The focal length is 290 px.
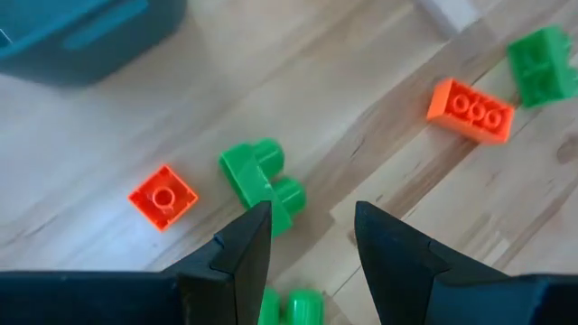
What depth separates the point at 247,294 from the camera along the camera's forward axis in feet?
0.225

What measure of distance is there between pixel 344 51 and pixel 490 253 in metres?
0.213

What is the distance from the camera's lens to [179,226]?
20.3cm

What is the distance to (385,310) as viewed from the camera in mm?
81

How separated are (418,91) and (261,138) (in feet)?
0.464

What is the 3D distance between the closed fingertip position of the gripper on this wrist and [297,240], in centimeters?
11.6

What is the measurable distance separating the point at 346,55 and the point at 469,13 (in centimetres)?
11.5

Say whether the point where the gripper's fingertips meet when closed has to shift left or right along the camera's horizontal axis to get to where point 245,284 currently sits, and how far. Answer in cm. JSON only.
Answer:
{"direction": "left", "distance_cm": 2.1}

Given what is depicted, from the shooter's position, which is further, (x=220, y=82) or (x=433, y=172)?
(x=433, y=172)

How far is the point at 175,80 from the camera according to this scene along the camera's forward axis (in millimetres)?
209

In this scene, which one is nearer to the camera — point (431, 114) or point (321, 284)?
point (321, 284)

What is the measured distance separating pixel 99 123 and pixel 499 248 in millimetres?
334

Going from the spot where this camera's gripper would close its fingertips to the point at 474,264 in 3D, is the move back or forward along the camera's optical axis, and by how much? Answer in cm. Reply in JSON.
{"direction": "back", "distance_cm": 4.7}

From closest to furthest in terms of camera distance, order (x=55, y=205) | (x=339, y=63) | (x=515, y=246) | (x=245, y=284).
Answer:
(x=245, y=284) < (x=55, y=205) < (x=339, y=63) < (x=515, y=246)

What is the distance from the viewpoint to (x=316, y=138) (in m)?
0.227

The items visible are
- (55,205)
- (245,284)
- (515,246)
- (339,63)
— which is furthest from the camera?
(515,246)

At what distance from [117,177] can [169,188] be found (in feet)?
0.134

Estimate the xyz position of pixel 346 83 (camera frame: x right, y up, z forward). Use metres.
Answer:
(0.044, 0.066, 0.235)

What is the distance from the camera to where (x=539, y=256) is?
0.857 feet

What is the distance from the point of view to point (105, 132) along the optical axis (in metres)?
0.197

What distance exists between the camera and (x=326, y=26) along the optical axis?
0.773ft

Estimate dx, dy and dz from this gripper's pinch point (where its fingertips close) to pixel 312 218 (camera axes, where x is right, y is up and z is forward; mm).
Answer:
(6, -21, 113)

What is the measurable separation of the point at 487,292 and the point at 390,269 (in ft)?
0.107

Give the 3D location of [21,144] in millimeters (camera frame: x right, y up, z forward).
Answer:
(-175, 13, 187)

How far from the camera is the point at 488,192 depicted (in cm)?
25.6

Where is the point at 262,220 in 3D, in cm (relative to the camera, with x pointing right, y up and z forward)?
(-0.8, -1.6, 8.6)

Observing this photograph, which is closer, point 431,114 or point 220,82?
point 220,82
